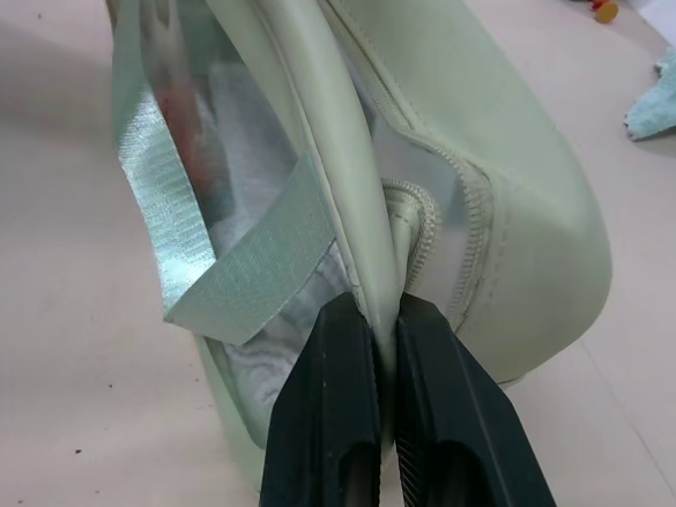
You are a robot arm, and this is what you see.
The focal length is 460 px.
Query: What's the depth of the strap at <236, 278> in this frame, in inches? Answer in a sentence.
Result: The strap at <236, 278> has a depth from the camera of 5.2in.
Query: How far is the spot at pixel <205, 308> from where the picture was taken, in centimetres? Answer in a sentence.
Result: Relative to the camera, the spot at pixel <205, 308> sits at a depth of 14.3cm.
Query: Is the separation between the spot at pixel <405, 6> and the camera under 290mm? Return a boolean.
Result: True
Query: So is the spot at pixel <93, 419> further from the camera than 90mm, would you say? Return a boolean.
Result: True
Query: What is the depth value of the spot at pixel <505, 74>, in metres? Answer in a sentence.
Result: In this image, the depth of the spot at pixel <505, 74> is roughly 0.115m.
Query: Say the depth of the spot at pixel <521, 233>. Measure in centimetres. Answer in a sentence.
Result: Seen from the camera, the spot at pixel <521, 233> lies at a depth of 9.5cm.
